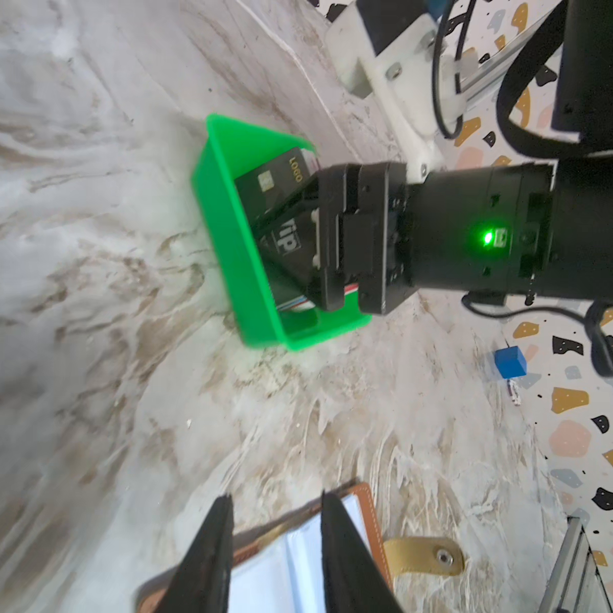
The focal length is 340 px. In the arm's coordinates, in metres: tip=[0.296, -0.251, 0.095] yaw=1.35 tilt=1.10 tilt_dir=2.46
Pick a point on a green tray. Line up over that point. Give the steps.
Green tray: at (243, 145)
Going straight down, the gripper lands at: (153, 507)
Offset right in the image ≈ 0.011 m
Offset up in the image ≈ 0.187 m
Image right, in the arm's axes = (cos(yaw), sin(yaw)) = (cos(1.35), sin(1.35)) = (0.219, 0.976)
Image up, in the arm's axes = (-sin(yaw), cos(yaw)) = (-0.976, 0.219)
Move = offset right × image right + offset up × image up = 0.011 × (0.219, 0.976) + 0.187 × (-0.976, 0.219) = (-0.180, 0.052) m
New position = tip + move = (0.296, -0.251) + (-0.180, 0.052) = (0.116, -0.199) m
Distance to move = √((-0.180)² + 0.052²) = 0.187 m
Already lined up (within 0.02 m)? 0.187 ≥ 0.02, so no
